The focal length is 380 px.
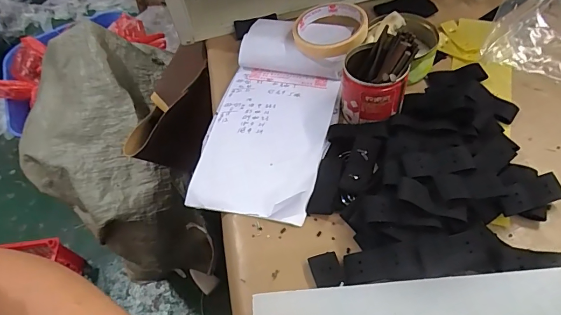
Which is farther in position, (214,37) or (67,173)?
(67,173)

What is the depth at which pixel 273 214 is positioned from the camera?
35.8 cm

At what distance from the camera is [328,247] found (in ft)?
1.121

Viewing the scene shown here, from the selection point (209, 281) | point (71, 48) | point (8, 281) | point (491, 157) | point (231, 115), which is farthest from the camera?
point (209, 281)

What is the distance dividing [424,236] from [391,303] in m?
0.064

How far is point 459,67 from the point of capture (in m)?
0.459

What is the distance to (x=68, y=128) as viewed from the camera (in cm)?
87.2

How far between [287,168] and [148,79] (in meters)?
0.689

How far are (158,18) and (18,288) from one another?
70.47 inches

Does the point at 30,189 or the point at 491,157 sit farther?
the point at 30,189

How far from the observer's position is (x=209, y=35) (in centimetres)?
57.4

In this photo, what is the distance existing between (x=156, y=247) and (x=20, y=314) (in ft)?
1.950

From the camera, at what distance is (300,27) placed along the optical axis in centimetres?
47.2

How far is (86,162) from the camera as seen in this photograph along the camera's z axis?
2.752 ft

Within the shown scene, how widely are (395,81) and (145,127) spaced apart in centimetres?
47.9

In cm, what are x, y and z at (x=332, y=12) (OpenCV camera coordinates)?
(6.6, -18.6, 48.3)

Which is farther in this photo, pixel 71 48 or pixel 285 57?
pixel 71 48

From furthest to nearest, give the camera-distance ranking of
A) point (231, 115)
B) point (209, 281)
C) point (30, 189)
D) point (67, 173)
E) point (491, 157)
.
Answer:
1. point (30, 189)
2. point (209, 281)
3. point (67, 173)
4. point (231, 115)
5. point (491, 157)

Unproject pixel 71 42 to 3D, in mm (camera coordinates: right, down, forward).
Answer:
(-516, -283, 932)

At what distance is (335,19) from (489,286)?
356mm

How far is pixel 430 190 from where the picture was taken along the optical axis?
1.071 feet

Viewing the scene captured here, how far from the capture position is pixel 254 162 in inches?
15.73

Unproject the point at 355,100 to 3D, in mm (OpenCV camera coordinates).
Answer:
(77, -59, 386)
